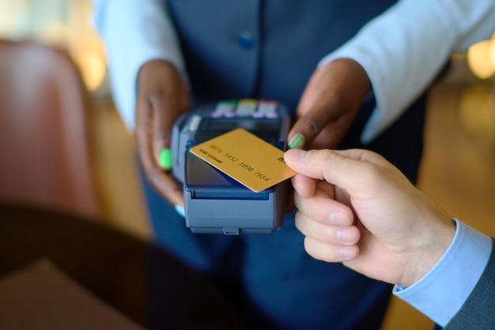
<question>In terms of distance from the camera, does the spot at pixel column 245, row 73 exceed the gold credit card @ column 245, row 159? Format: JSON</question>
<answer>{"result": true}</answer>
<question>For this image, determine the depth of the blue payment terminal. Give it in meters. Format: JSON</question>
<answer>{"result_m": 0.70}</answer>
<question>Depth comparison between the spot at pixel column 78, row 221 and the spot at pixel column 332, row 223: which is farther? Format: JSON</question>
<answer>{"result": "spot at pixel column 78, row 221"}</answer>
<question>how far away is the spot at pixel column 459, row 277 from the camera in this shot
Give it in meters. Format: JSON</question>
<answer>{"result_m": 0.70}</answer>
<question>How far is the gold credit card @ column 245, row 159 from the blue payment terminal @ column 217, row 186? Give it in meters. Format: JSON</question>
<answer>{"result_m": 0.05}</answer>
